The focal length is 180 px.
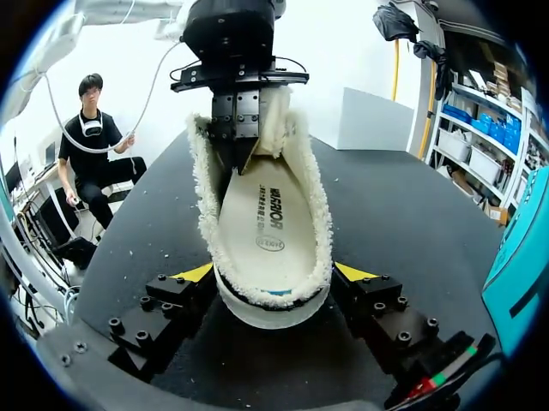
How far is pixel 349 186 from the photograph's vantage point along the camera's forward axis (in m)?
0.238

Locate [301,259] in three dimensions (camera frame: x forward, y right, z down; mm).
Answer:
(96, 14, 31)

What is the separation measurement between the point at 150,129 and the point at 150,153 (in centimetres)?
23.2

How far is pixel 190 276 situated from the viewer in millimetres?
89

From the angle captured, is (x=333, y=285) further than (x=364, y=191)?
No

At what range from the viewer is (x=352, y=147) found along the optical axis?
1.238 feet

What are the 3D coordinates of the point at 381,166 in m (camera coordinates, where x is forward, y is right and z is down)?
(0.312, 0.209, -0.074)

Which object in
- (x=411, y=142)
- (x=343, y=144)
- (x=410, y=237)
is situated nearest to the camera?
(x=410, y=237)

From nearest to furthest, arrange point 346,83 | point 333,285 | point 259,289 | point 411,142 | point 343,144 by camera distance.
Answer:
point 259,289, point 333,285, point 343,144, point 346,83, point 411,142

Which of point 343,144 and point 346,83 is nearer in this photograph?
point 343,144

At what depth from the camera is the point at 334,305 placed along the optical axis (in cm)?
10.5

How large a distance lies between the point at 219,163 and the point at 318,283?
0.133 meters

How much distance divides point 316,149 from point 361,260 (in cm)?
27.9

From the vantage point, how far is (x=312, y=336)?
0.087 metres

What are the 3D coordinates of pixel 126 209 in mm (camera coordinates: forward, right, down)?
(181, -198, 7)

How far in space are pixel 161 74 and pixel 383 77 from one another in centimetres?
197.7

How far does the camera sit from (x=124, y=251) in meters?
0.127

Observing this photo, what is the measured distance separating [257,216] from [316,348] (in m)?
0.096

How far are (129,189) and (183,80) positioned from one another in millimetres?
1883

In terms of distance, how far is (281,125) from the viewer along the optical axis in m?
0.161

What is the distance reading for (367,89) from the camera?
1.296 metres

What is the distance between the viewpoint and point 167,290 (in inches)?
2.56

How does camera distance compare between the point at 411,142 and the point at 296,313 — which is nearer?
the point at 296,313
